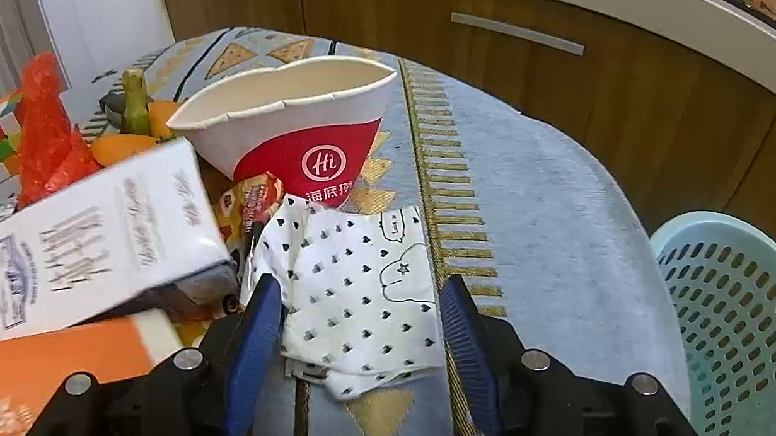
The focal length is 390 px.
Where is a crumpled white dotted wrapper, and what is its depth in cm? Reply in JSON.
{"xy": [359, 281], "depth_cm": 16.6}
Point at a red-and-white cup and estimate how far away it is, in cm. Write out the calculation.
Pixel: (302, 130)
Edge pixels: (197, 92), (375, 139)
Apparent span = √((375 - 197)² + (139 - 92)²) = 184 px
Physical span ≈ 8.1 cm
Distance from the camera = focal length · physical span / apparent span = 390 · 8.1 / 184 = 17.2 cm
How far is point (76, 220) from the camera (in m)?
0.114
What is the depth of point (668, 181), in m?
0.336
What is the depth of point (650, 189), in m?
0.357
